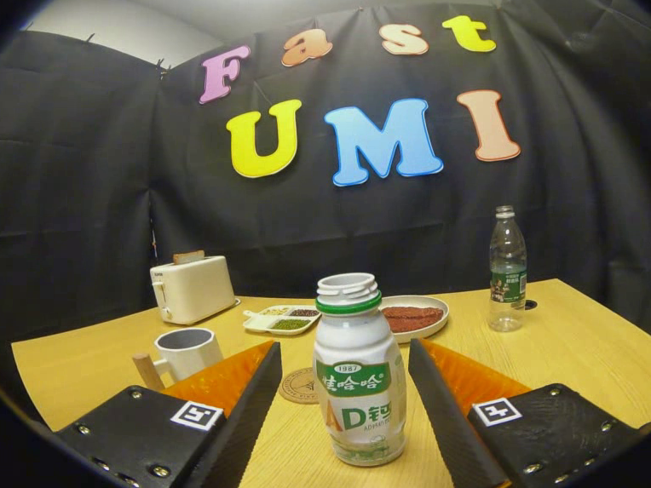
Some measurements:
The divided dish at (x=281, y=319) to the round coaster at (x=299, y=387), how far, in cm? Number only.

26.3

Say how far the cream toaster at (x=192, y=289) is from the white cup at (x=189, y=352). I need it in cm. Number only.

39.6

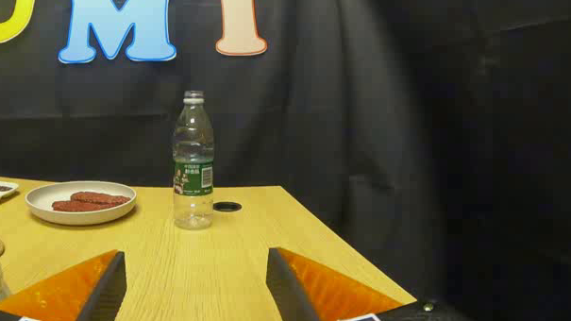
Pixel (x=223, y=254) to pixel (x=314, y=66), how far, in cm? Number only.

74.1

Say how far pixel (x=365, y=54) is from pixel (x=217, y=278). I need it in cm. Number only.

80.5

